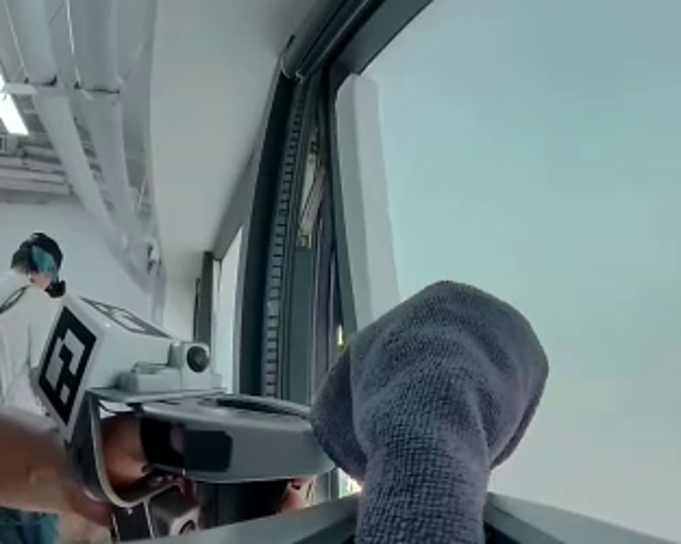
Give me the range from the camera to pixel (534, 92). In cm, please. 26.8 centimetres
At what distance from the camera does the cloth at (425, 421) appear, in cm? 7.9 centimetres
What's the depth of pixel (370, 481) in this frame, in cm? 7.3 centimetres
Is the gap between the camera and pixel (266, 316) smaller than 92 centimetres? yes
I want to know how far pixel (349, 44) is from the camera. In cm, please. 49.2 centimetres
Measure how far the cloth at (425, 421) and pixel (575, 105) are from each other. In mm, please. 300 millimetres
